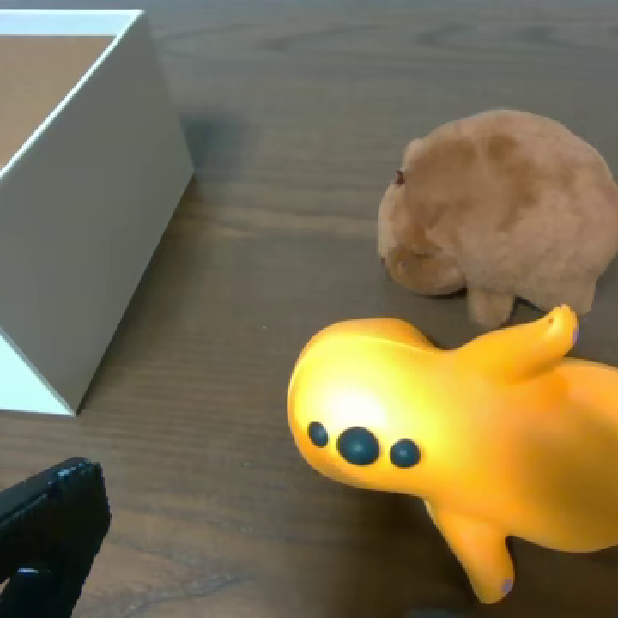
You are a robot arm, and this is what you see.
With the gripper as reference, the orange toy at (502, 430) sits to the right.
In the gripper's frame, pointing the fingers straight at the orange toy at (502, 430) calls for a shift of 4.3 cm right and 3.5 cm down.
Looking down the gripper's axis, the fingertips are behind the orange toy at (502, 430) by 6.9 cm.
